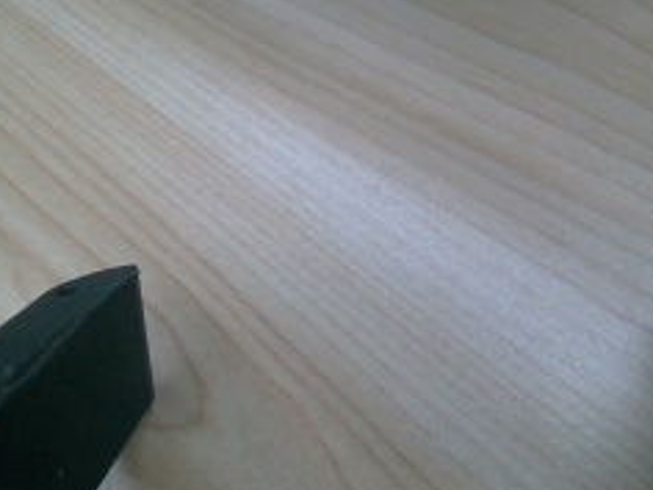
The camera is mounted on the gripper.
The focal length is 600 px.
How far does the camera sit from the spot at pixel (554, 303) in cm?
Approx. 10.1 centimetres.

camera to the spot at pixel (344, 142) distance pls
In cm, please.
Approx. 12.0 centimetres.

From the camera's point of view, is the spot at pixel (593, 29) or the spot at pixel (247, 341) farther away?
The spot at pixel (593, 29).

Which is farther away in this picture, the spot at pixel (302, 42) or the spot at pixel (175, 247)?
The spot at pixel (302, 42).

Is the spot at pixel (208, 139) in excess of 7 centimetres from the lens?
Yes.

